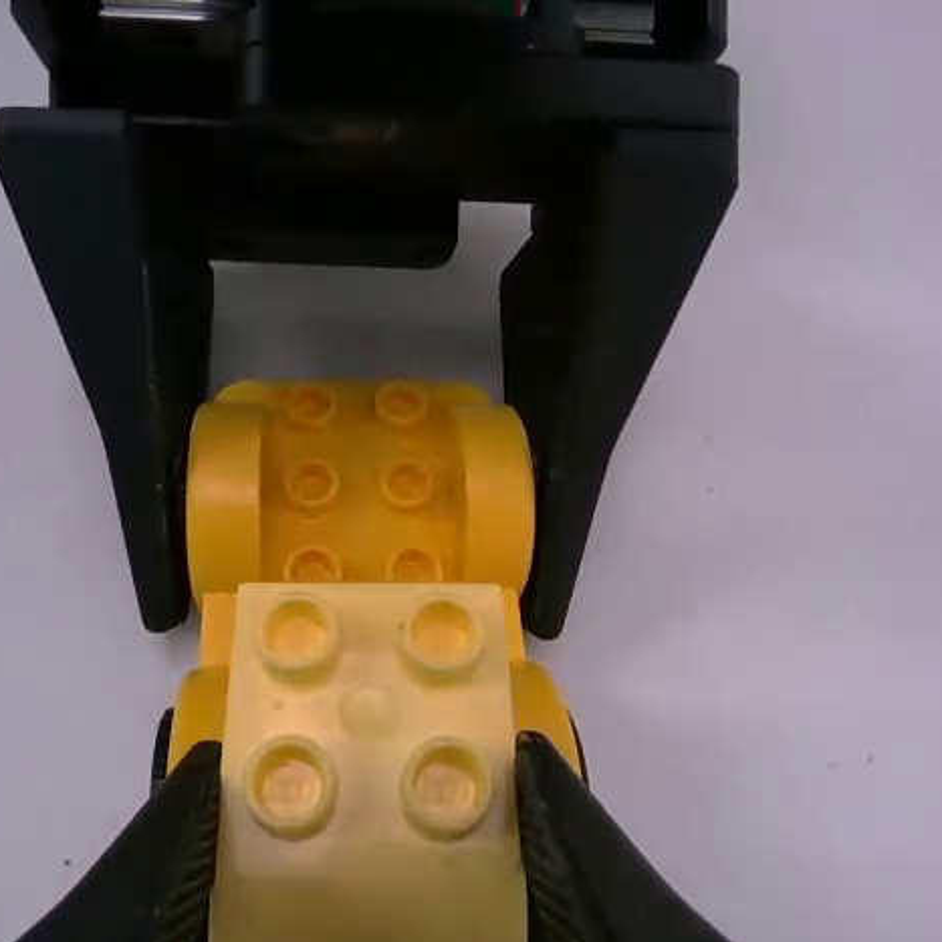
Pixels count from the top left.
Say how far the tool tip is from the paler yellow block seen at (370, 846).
13 mm
